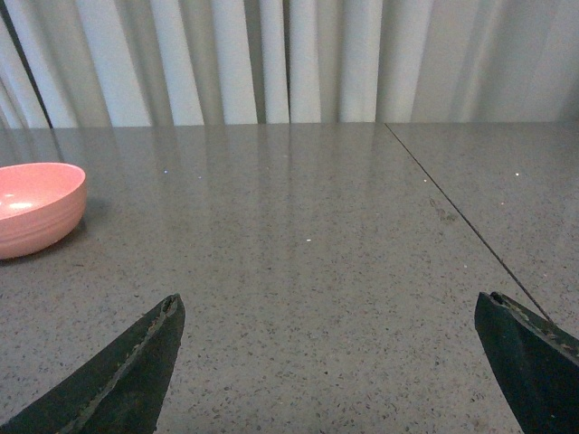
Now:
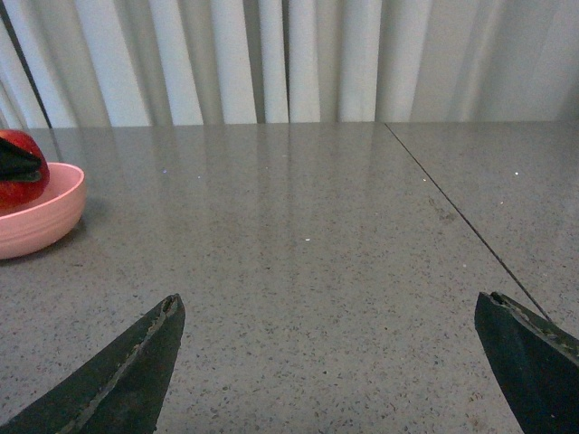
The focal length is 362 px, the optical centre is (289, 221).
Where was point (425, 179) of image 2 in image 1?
[426, 180]
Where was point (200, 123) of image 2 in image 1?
[201, 123]
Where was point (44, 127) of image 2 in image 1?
[45, 127]
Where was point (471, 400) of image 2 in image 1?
[472, 400]
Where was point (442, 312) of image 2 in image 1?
[443, 313]
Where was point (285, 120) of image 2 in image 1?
[286, 121]
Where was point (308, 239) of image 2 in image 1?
[308, 239]
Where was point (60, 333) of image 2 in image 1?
[61, 332]
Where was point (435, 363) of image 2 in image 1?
[436, 363]
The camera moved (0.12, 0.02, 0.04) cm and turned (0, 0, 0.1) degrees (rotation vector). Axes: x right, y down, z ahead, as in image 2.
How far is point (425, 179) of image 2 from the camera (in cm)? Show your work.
Match in image 1: (426, 180)
Lens distortion: small
With the camera's turn undone = (426, 180) rotated by (0, 0, -0.1) degrees = (426, 180)
Shift in x = 426 - 425 = 1 px, too small to triangulate
Estimated depth ≈ 48.5 cm
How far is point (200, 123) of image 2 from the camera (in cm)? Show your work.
Match in image 1: (201, 123)
Lens distortion: small
With the camera's turn undone = (201, 123) rotated by (0, 0, -0.1) degrees = (201, 123)
Shift in x = 201 - 200 = 1 px, too small to triangulate
Estimated depth ≈ 72.4 cm
